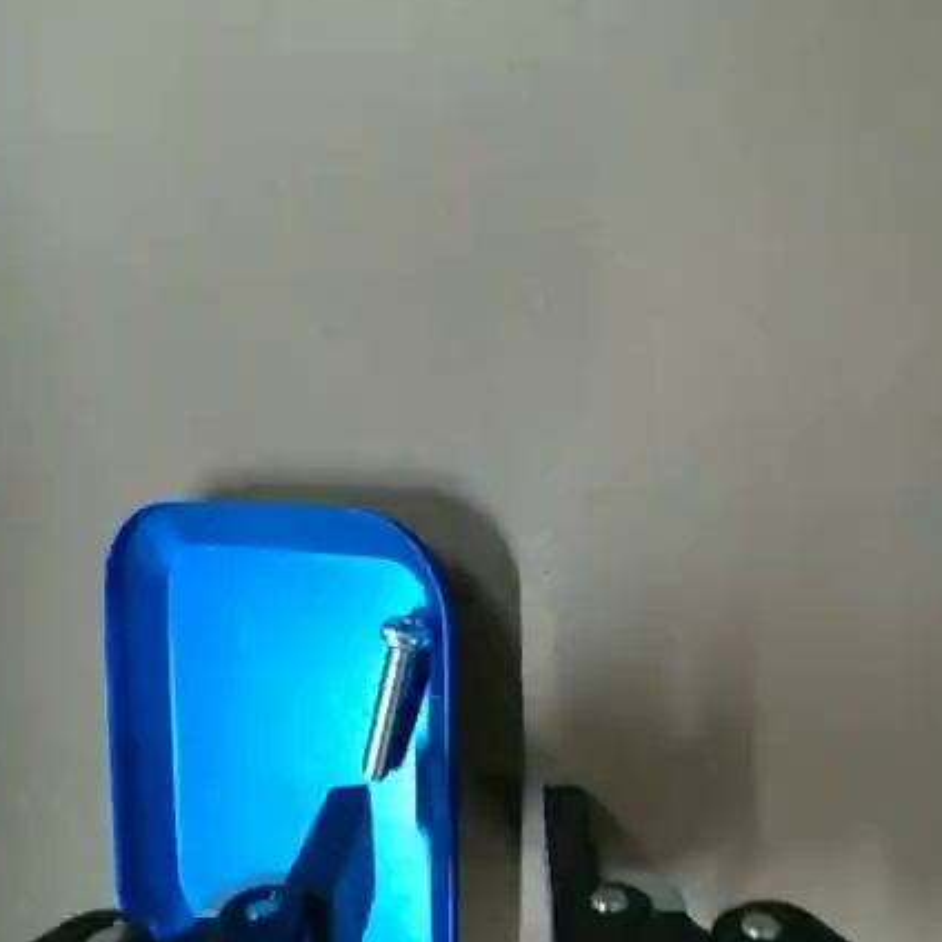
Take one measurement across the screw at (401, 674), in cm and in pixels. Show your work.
Actual size ~ 3.2 cm
Endpoints: (386, 774), (410, 615)
Size in the image = sqrt((410 - 386)**2 + (774 - 615)**2) = 161 px
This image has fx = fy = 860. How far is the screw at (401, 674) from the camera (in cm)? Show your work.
Distance from the camera = focal length * actual size / size in the image = 860 * 3.2 / 161 = 17.1 cm
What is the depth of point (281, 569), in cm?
17.7
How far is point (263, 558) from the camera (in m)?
0.18
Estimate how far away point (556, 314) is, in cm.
15.2
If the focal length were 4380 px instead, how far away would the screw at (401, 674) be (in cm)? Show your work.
Distance from the camera = focal length * actual size / size in the image = 4380 * 3.2 / 161 = 87.1 cm
